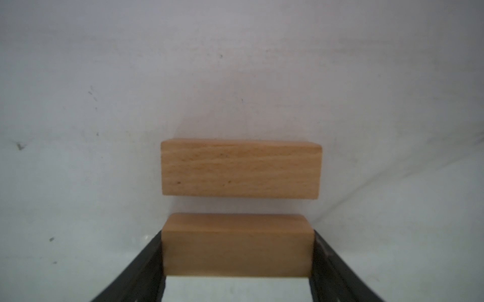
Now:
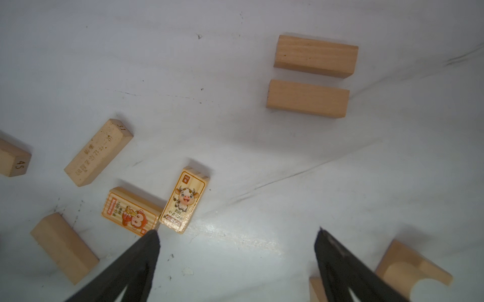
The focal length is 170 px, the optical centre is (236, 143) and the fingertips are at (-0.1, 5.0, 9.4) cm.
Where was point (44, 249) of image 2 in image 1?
out of view
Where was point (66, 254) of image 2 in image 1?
out of view
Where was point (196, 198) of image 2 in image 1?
out of view
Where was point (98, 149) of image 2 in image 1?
out of view
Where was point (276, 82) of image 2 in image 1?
[172, 233]
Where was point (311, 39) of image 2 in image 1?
[225, 145]
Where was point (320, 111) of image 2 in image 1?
[264, 275]
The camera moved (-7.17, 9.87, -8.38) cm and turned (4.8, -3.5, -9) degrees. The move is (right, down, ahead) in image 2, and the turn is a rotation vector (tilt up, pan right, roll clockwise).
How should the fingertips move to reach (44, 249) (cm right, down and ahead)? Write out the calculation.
Same point in image 1: out of view, so can't triangulate
Depth: about 18.9 cm
Right of the camera: about -21.3 cm
Down from the camera: about 11.1 cm
Offset = (right, down, depth) - fingertips = (-21.3, 11.1, 18.9) - (-0.1, 5.0, 9.4) = (-21.2, 6.1, 9.5) cm
Is that point where the fingertips would close? no
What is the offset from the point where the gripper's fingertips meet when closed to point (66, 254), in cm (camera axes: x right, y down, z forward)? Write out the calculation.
Same point in image 1: out of view, so can't triangulate
Depth: about 18.7 cm
Right of the camera: about -18.8 cm
Down from the camera: about 11.6 cm
Offset = (right, down, depth) - fingertips = (-18.8, 11.6, 18.7) - (-0.1, 5.0, 9.4) = (-18.7, 6.6, 9.3) cm
Is that point where the fingertips would close? no
